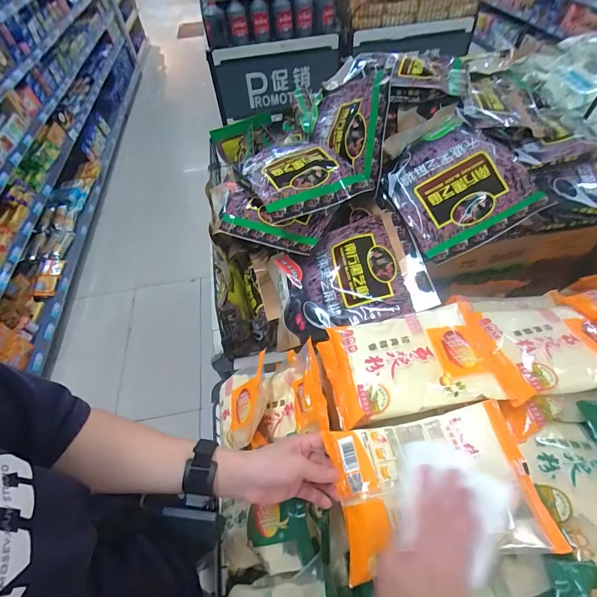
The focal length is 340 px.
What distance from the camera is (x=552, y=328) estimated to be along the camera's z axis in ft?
1.721

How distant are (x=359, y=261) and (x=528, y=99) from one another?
2.008 ft

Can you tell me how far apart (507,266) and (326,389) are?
0.576 metres

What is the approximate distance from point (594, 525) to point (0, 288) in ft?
7.229

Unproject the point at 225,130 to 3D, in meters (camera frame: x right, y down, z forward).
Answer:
(-0.271, -0.619, 1.241)

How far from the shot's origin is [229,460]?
1.318 ft

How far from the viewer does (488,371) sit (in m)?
0.476

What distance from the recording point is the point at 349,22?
2.291 metres

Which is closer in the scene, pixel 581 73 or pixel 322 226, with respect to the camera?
pixel 322 226

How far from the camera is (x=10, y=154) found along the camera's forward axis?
6.402 feet

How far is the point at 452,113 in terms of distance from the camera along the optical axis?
0.702 meters

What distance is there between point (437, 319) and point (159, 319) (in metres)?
1.900

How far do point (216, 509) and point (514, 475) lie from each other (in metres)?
0.349

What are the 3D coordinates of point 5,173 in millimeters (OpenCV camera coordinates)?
(-1594, -683, 1834)

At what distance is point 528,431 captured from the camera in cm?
47.3

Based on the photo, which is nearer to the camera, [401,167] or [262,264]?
[401,167]

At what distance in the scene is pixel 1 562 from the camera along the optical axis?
226 mm

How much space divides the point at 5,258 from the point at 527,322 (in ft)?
7.288

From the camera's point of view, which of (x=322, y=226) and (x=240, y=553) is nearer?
(x=240, y=553)

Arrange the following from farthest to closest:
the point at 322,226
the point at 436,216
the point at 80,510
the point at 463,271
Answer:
the point at 463,271, the point at 322,226, the point at 436,216, the point at 80,510

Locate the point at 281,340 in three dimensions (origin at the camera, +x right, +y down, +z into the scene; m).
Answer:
(-0.035, 0.085, 0.686)

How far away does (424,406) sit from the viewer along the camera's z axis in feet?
1.550

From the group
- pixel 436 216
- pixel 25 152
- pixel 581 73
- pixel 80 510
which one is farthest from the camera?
pixel 25 152
